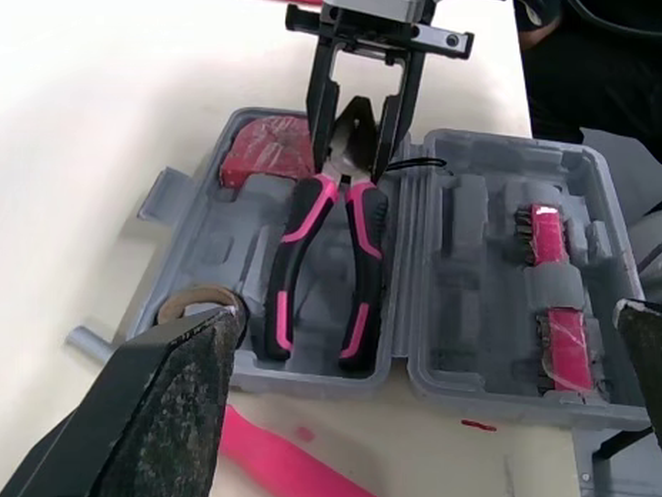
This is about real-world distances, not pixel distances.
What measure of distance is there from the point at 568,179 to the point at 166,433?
1.093 feet

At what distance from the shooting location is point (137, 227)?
0.316m

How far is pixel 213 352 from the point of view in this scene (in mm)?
90

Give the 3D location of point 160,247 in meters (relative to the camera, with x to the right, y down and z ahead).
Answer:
(-0.090, 0.000, 0.307)

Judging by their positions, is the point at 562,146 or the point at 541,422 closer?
the point at 541,422

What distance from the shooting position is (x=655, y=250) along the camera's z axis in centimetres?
39.0

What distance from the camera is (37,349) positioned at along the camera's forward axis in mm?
265

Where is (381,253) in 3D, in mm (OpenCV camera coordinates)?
(26, 3, 281)

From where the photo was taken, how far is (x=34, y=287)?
0.289m

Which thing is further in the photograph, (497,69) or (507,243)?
(497,69)

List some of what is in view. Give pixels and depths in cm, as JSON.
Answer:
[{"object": "red tape measure", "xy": [268, 153], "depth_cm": 33.1}]

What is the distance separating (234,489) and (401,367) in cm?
8.9

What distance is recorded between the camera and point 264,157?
1.077 ft

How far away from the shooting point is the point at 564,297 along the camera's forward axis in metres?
0.270

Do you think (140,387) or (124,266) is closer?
(140,387)

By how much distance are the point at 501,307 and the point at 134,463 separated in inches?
9.36

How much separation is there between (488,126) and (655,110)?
2.054ft

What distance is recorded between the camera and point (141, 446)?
6.4 centimetres
